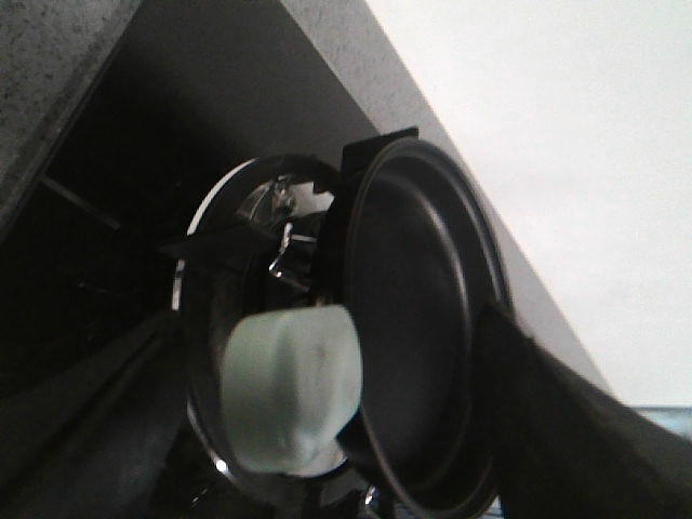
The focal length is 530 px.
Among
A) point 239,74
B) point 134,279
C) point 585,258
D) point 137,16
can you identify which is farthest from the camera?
point 585,258

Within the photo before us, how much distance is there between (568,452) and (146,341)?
71 millimetres

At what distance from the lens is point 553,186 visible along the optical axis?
56.7cm

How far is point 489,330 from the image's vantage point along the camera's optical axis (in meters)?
0.109

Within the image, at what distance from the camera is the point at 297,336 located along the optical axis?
113mm

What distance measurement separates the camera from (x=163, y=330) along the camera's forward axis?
0.325 ft

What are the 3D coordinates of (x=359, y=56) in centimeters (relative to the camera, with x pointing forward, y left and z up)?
(40.3, -1.0, 13.5)

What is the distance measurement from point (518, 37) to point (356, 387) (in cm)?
36.8

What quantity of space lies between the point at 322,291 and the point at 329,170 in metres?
0.145

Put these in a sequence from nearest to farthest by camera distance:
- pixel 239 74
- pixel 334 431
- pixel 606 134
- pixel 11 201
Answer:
pixel 334 431, pixel 11 201, pixel 239 74, pixel 606 134

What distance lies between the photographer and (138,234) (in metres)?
0.213

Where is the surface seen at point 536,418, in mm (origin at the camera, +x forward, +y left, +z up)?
(87, -31, -30)

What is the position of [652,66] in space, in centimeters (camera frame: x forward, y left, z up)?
(41.8, -23.9, 13.2)

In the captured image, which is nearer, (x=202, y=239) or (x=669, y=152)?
(x=202, y=239)

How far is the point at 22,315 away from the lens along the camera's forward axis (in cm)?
17.2

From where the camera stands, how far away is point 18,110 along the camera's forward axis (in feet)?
0.601

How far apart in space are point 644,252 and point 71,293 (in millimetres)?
637

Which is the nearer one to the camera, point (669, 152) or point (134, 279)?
point (134, 279)

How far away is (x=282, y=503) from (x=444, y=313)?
0.127m

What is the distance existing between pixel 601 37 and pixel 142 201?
36.2cm

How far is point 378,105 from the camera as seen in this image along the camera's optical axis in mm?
415

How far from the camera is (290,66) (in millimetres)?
322
